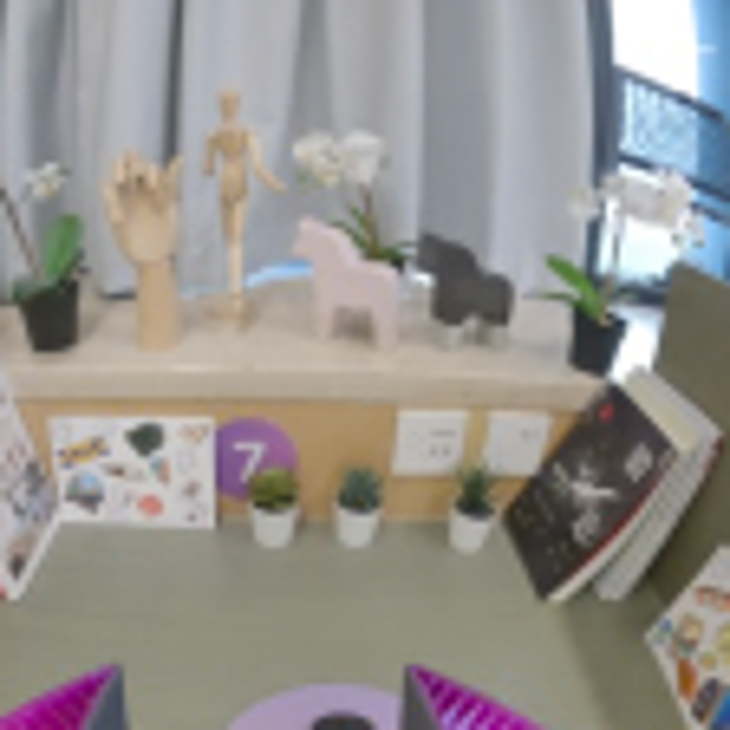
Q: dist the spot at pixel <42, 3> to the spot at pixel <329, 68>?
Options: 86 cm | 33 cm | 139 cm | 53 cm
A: 53 cm
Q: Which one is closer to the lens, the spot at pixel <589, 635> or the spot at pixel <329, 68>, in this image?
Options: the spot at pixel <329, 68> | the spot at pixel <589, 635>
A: the spot at pixel <589, 635>
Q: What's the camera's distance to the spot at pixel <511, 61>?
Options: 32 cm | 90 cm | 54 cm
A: 90 cm
